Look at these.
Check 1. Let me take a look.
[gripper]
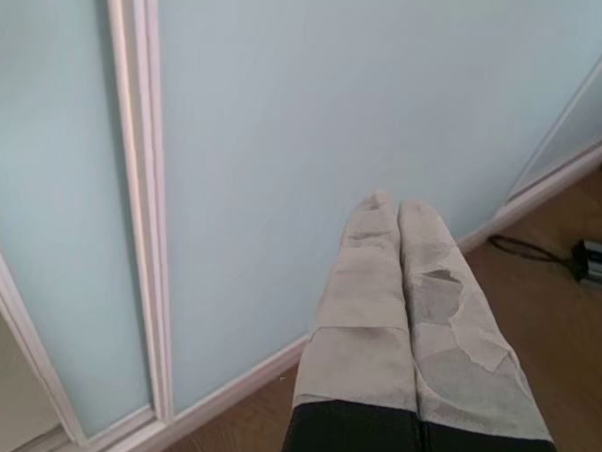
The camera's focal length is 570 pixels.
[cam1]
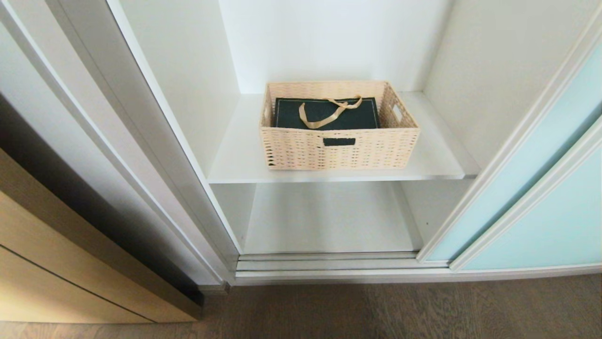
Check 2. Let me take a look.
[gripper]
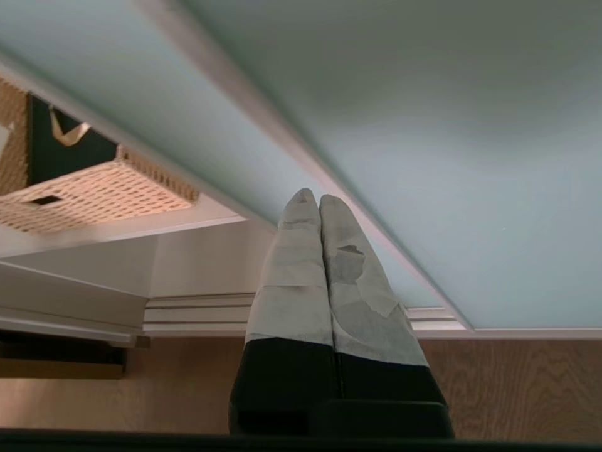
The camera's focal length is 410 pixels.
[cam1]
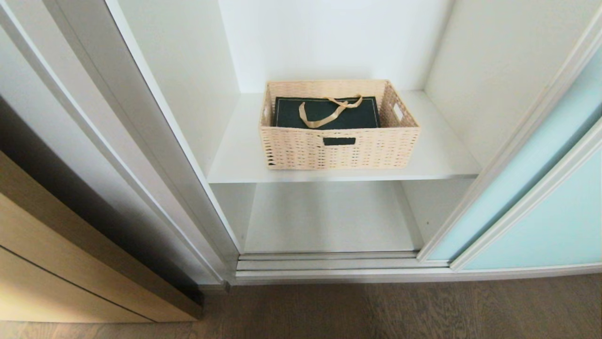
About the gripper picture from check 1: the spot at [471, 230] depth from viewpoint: 4 ft
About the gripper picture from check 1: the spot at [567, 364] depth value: 4 ft
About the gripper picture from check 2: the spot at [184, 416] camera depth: 3 ft
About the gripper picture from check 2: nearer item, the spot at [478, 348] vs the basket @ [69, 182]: the basket @ [69, 182]
